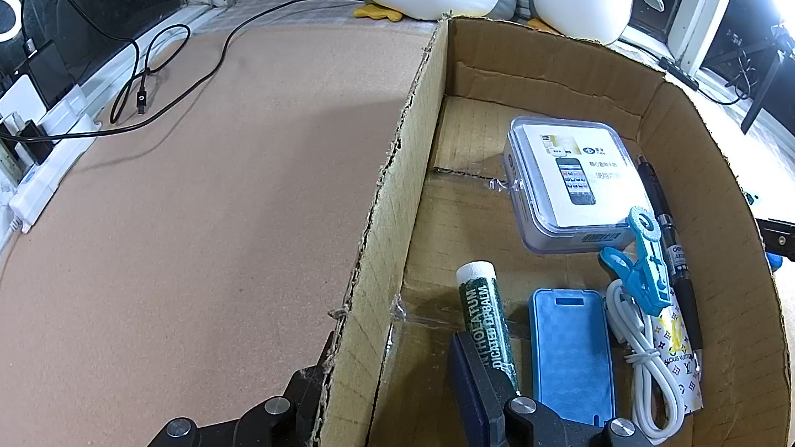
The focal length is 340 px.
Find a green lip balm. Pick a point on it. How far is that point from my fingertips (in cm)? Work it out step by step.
Where the fingertips would meet: pixel (398, 339), depth ≈ 13.1 cm
Green lip balm: pixel (476, 279), depth ≈ 12.7 cm
Ahead = object depth - fingertip depth = 12.7 - 13.1 = -0.4 cm
Right of the fingertips ≈ 2.9 cm
Down from the fingertips ≈ -2.4 cm
Straight-line distance = √(ahead² + right² + down²) = √((-0.4)² + 2.9² + (-2.4)²) = 3.8 cm
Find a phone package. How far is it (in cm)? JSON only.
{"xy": [574, 182], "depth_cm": 14.4}
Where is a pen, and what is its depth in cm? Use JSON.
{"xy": [675, 259], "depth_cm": 14.0}
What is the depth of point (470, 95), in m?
0.218
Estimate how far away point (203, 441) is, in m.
0.065
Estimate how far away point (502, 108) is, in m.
0.214
